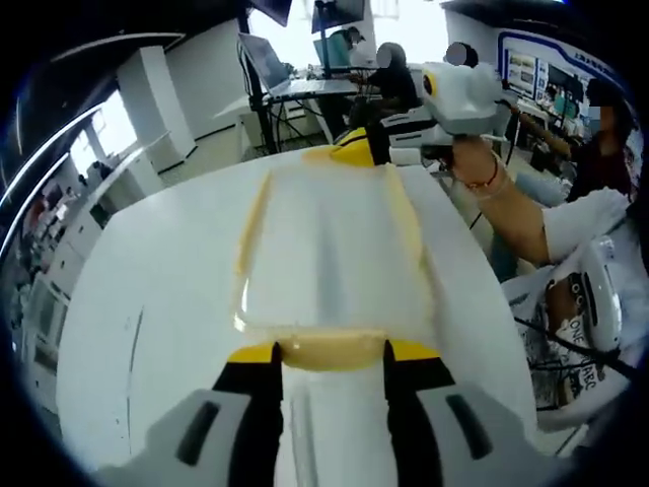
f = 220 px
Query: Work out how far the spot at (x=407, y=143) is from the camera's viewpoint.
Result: 7.1 in.
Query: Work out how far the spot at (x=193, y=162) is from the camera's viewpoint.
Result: 110.6 in.
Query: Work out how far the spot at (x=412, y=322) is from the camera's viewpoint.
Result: 8.5 in.
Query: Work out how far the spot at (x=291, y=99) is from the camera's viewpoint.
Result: 19.4 in.
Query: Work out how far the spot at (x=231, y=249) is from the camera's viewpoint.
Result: 12.8 in.
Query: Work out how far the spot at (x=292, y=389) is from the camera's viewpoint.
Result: 7.2 in.
